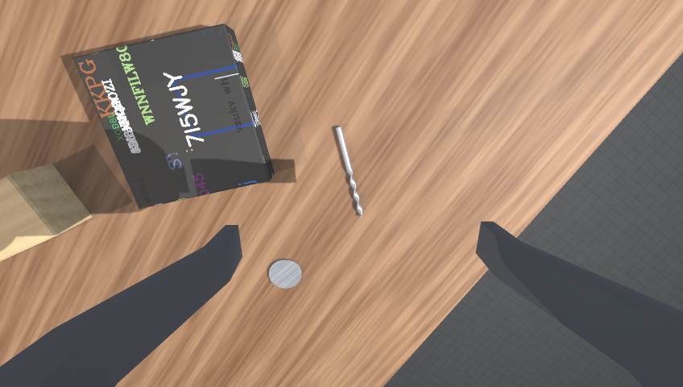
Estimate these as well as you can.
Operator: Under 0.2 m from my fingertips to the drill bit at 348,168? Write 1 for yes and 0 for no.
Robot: 1
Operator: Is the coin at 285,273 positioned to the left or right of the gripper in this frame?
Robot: Left
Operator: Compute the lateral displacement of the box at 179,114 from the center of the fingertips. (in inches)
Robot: 3.9 in left
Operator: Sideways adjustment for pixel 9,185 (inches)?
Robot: 7.6 in left
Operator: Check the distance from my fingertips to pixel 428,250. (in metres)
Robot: 0.127 m
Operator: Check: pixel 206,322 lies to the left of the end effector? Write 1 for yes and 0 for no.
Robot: 1
